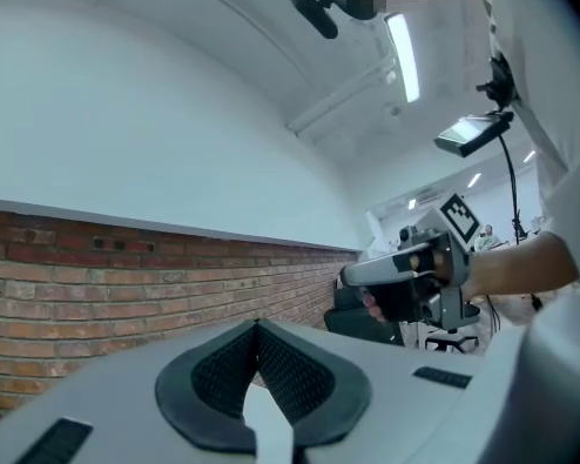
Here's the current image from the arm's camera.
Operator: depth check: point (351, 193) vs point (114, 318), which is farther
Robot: Farther: point (351, 193)
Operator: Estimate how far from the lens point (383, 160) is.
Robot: The depth is 312.4 centimetres.
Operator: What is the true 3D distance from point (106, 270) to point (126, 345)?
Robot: Somewhere around 26.2 centimetres.
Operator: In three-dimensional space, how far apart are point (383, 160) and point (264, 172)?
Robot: roughly 292.9 centimetres
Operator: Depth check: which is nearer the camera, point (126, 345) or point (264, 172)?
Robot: That's point (126, 345).
